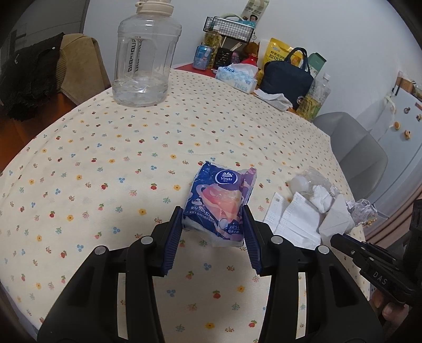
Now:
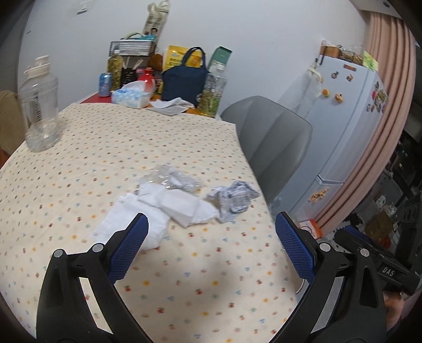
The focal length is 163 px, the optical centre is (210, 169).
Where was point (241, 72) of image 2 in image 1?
[329, 83]
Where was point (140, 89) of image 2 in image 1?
[250, 74]
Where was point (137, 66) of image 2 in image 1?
[235, 49]
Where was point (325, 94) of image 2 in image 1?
[396, 126]
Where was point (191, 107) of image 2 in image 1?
[290, 107]
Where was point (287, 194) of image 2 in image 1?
hidden
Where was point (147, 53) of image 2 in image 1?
[245, 39]
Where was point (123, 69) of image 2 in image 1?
[219, 47]
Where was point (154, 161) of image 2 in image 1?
[290, 159]
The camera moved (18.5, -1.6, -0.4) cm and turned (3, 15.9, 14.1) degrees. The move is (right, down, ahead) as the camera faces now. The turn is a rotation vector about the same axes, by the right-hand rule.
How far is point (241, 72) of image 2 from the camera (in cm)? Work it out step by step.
In image 1: (329, 83)
Lens distortion: too large to triangulate
Estimated depth ≈ 93.9 cm
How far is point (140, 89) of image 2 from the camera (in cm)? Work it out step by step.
In image 1: (250, 74)
Lens distortion: too large to triangulate
Estimated depth ≈ 52.3 cm
